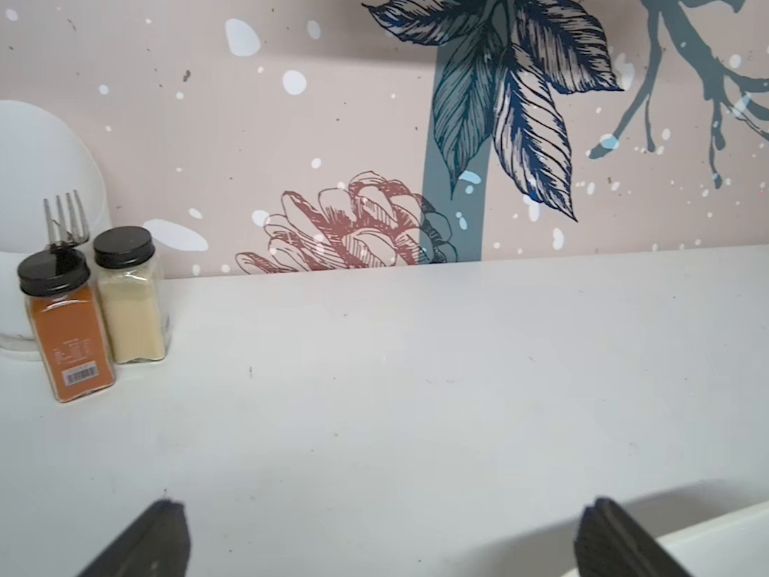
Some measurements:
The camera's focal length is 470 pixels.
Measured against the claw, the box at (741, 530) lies right.
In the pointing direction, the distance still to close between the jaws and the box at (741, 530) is 4.6 inches.
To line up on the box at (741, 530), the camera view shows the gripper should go down.
